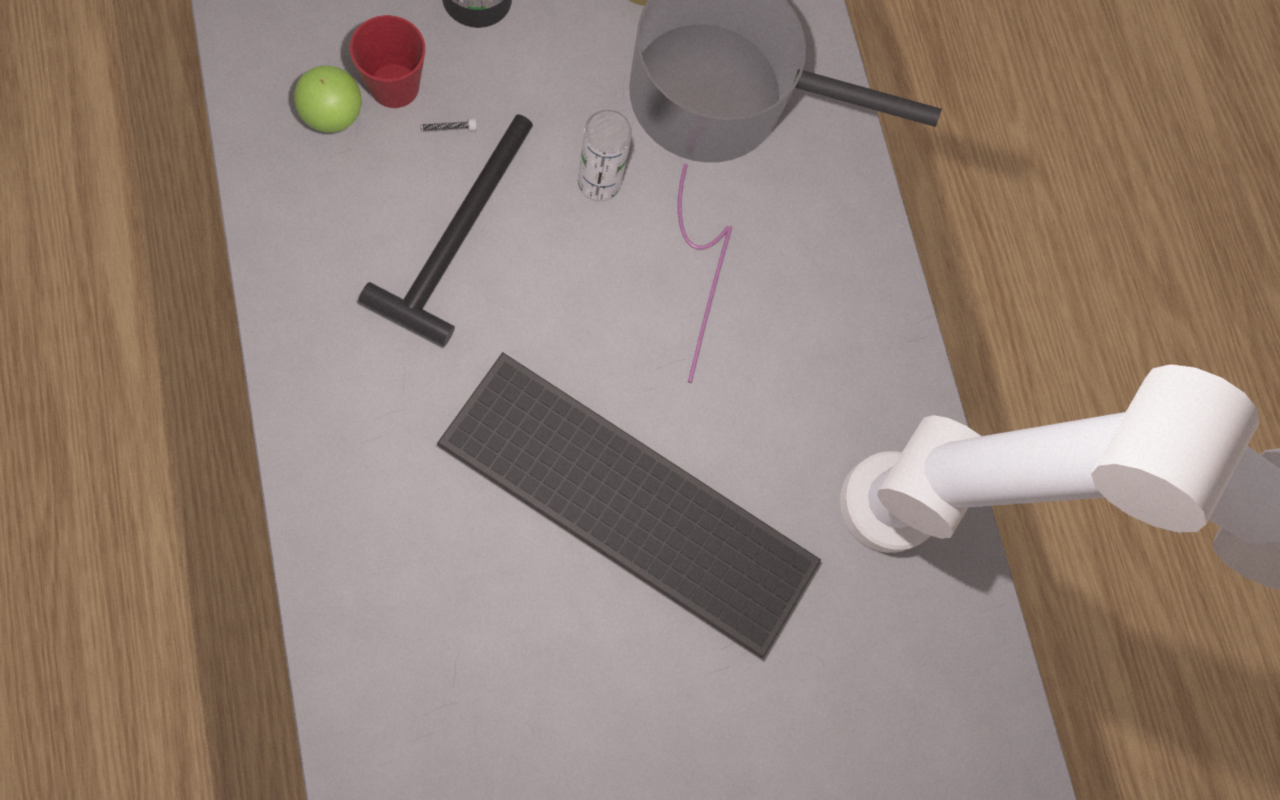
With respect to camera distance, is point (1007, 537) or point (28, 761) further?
point (1007, 537)

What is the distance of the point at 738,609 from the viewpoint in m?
1.305

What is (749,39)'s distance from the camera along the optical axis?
4.933 ft

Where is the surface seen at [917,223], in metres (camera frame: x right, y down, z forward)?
(0.535, -0.340, 2.275)

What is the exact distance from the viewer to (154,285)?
2075 millimetres

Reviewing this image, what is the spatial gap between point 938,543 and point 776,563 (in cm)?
19.9

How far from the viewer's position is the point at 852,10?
93.75 inches

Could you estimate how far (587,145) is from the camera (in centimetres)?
131.5

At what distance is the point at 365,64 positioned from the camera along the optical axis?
4.604ft

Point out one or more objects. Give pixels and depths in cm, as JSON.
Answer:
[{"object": "hammer", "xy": [448, 245], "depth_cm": 136.7}, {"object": "can", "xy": [604, 154], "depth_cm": 130.9}]

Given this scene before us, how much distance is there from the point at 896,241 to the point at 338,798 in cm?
90.9

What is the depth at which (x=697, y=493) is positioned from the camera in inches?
52.49

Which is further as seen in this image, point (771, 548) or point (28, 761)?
point (28, 761)

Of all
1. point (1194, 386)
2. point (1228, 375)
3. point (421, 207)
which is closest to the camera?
point (1194, 386)

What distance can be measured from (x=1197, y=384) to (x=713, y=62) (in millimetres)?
815

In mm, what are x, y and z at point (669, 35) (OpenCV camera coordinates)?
(37, -462, 1495)

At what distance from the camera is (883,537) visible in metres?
1.326

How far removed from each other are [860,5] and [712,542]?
1479 millimetres
